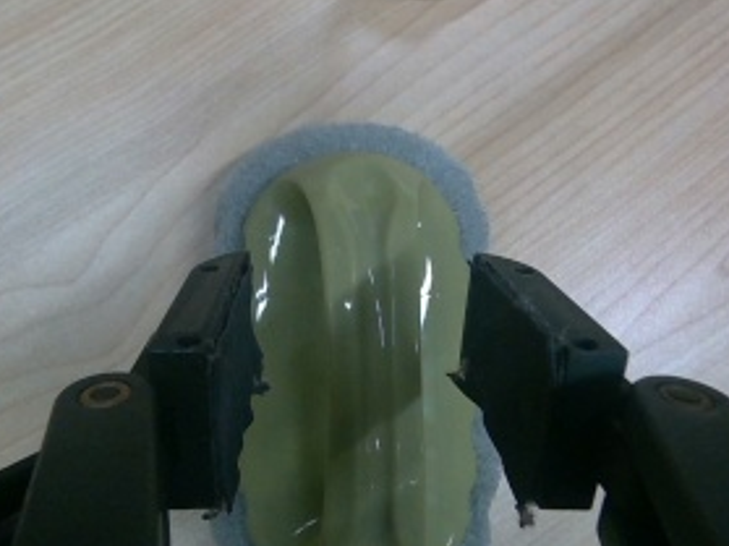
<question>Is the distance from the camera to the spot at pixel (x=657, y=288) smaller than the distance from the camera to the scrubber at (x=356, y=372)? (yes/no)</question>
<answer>no</answer>
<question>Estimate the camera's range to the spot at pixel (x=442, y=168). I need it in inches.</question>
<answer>6.7 inches or so.</answer>
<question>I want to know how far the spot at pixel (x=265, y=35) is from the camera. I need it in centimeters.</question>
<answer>18.6 centimeters, roughly.</answer>
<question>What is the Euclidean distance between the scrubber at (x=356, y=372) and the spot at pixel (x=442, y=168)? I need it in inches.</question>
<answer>My estimate is 2.7 inches.</answer>
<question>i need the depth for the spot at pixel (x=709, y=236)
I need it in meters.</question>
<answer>It's 0.196 meters away.</answer>
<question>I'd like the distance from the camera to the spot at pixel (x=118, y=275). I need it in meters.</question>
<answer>Somewhere near 0.171 meters.</answer>
